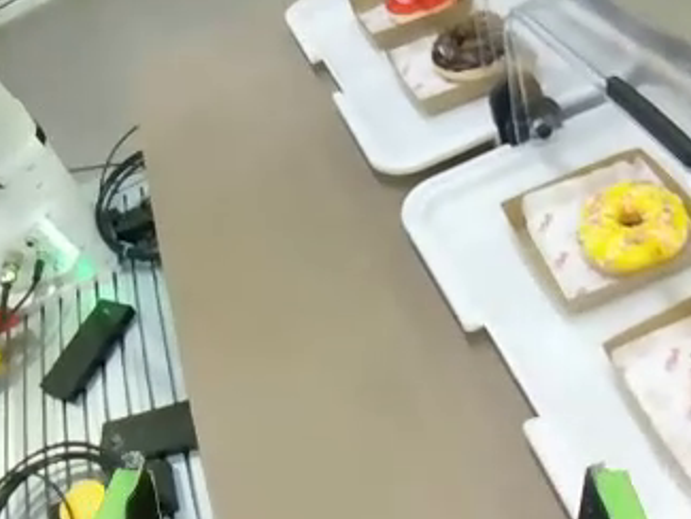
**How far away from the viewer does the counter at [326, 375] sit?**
Depth: 25.0 in.

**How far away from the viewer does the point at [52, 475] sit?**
Depth: 32.3 in.

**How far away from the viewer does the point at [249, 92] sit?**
Depth: 38.8 in.

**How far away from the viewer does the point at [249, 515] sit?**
Depth: 22.3 in.

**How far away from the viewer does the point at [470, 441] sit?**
Depth: 21.8 in.

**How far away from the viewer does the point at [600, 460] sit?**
Depth: 19.9 in.

